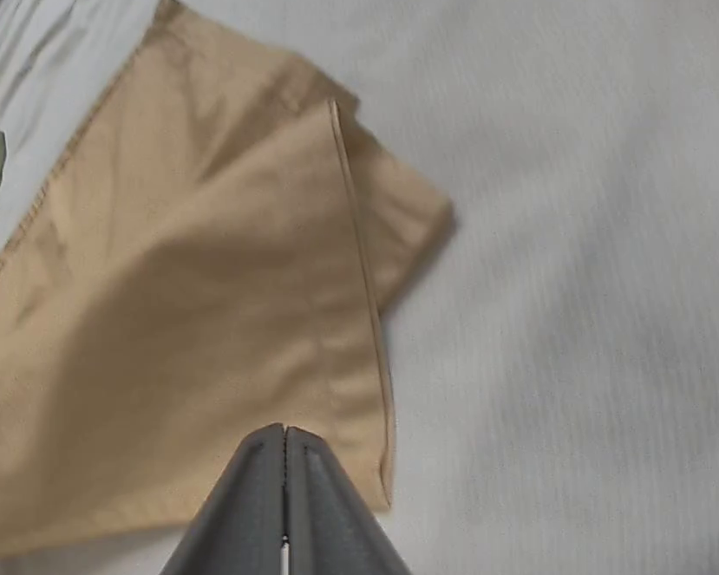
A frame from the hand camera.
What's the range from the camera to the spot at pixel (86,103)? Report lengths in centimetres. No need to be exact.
35 cm
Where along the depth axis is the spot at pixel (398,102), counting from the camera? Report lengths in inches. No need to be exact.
8 in
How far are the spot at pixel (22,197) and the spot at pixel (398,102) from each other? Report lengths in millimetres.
405 mm
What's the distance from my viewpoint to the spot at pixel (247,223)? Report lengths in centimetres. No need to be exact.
16 cm
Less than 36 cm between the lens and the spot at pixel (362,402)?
Yes
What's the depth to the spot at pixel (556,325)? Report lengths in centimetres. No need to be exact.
14 cm
